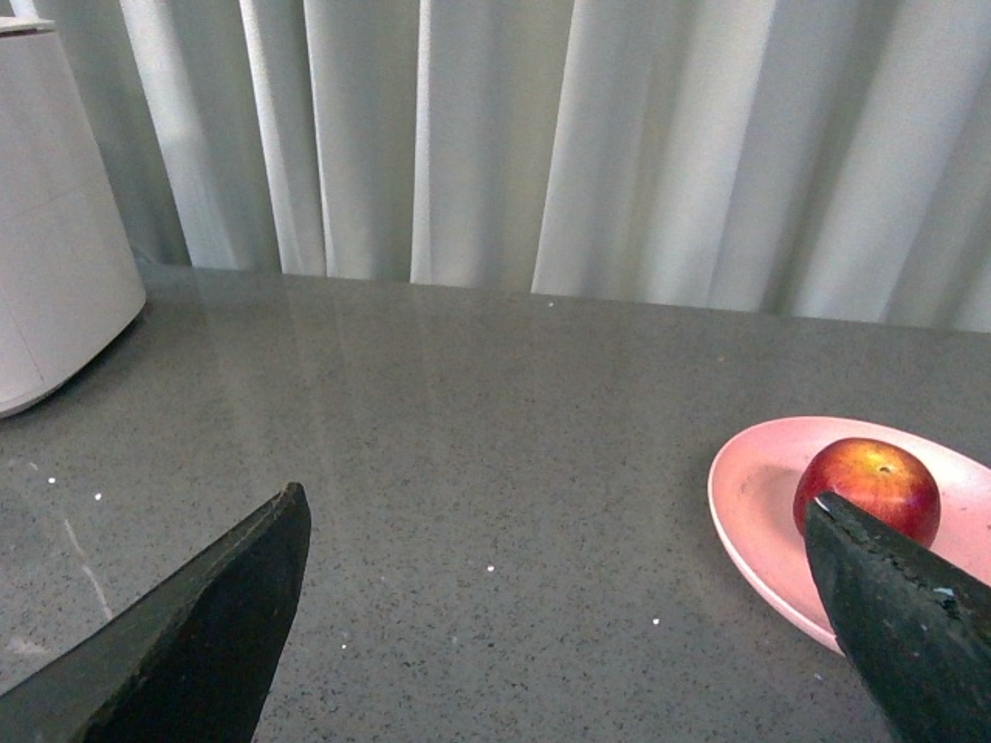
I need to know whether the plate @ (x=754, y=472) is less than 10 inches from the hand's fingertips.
No
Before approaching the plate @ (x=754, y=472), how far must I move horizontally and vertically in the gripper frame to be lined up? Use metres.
0.189 right, 0.224 down
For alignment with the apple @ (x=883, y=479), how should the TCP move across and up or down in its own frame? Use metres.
0.223 right, 0.164 down
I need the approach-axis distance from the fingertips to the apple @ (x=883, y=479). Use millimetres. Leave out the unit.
208
